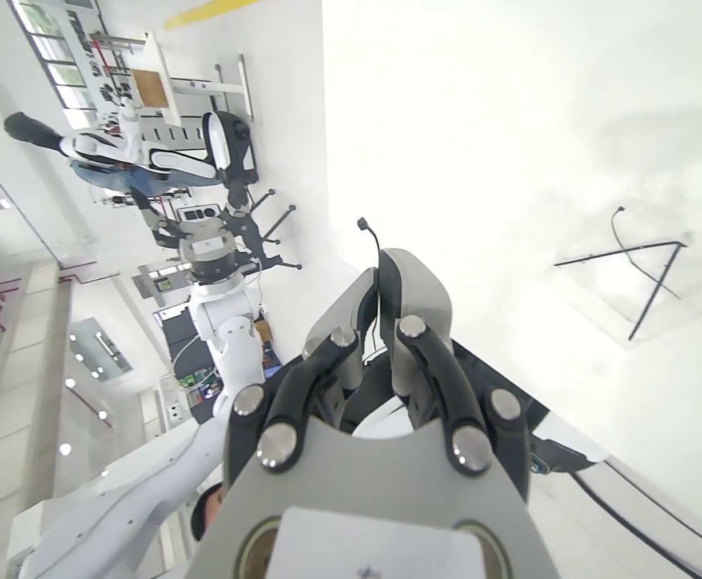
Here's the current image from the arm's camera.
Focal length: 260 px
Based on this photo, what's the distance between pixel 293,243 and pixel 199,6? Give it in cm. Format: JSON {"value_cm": 240.2}
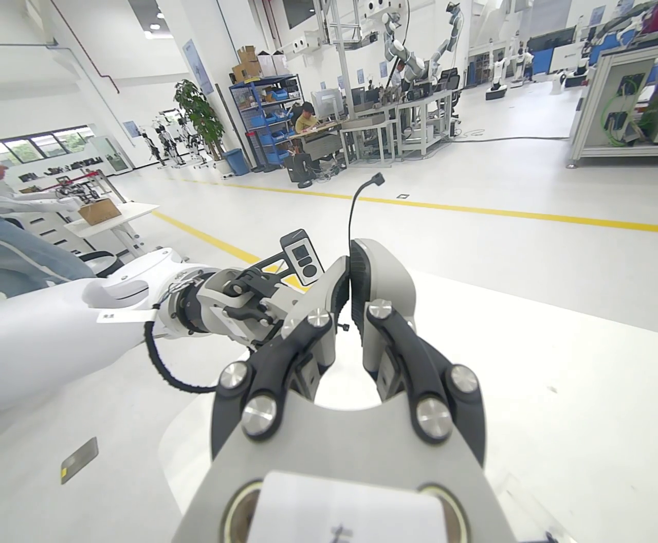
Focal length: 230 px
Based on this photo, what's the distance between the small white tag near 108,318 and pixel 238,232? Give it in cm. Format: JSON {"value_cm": 276.8}
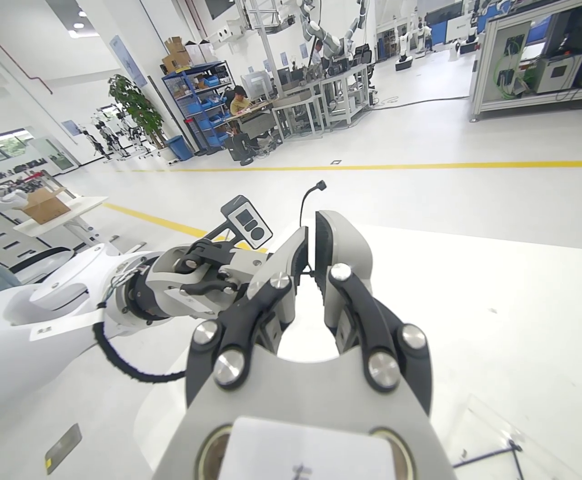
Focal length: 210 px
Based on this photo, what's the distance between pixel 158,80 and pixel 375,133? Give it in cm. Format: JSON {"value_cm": 456.1}
